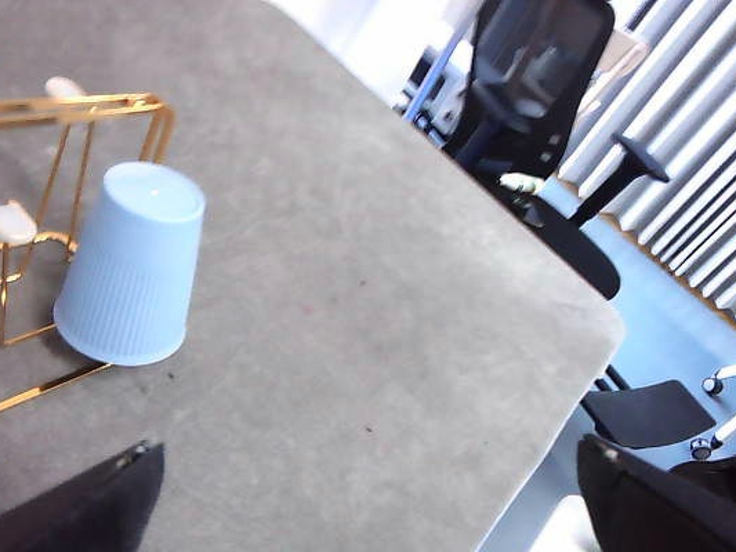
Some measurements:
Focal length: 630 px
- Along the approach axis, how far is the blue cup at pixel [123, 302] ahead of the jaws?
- Approximately 0.248 meters
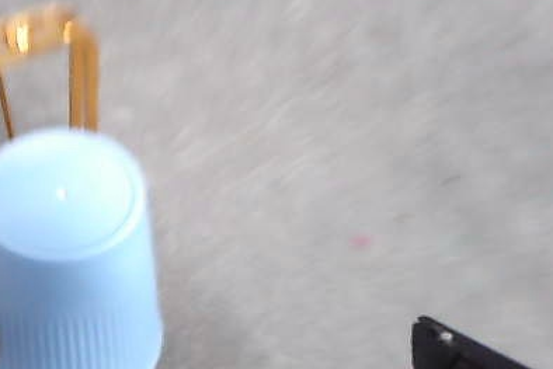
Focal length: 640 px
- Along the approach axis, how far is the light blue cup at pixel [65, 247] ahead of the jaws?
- Approximately 0.083 meters
